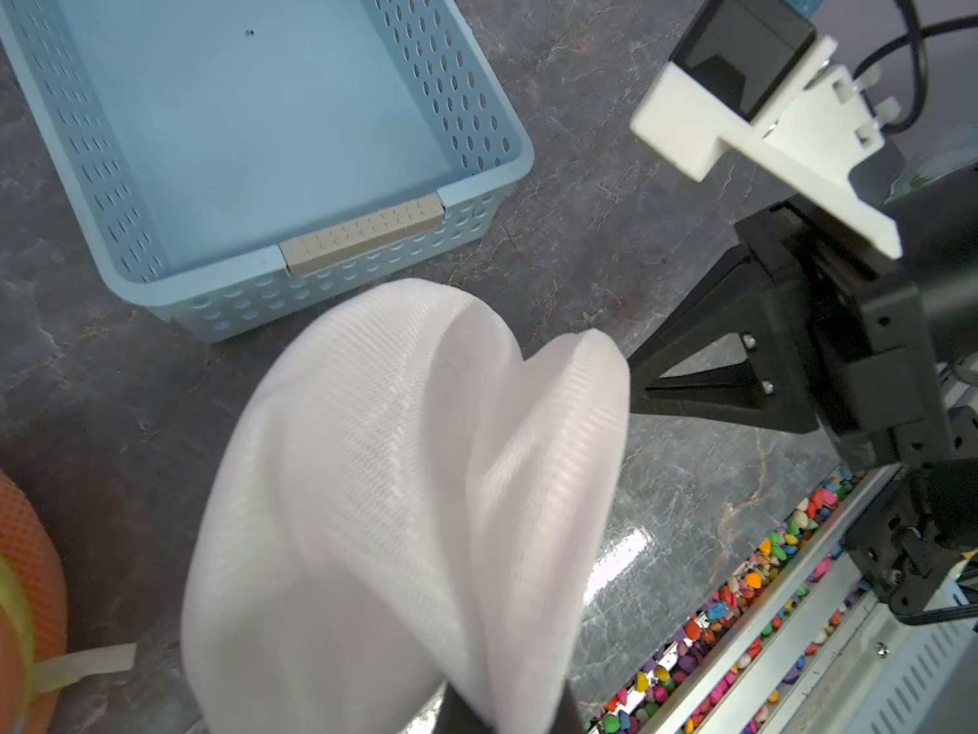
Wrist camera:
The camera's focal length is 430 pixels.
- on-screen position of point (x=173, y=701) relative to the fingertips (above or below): below
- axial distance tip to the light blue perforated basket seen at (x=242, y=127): 26.6 cm
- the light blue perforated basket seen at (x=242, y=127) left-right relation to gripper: left
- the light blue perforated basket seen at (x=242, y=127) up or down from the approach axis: up
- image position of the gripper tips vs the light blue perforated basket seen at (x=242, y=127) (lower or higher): lower
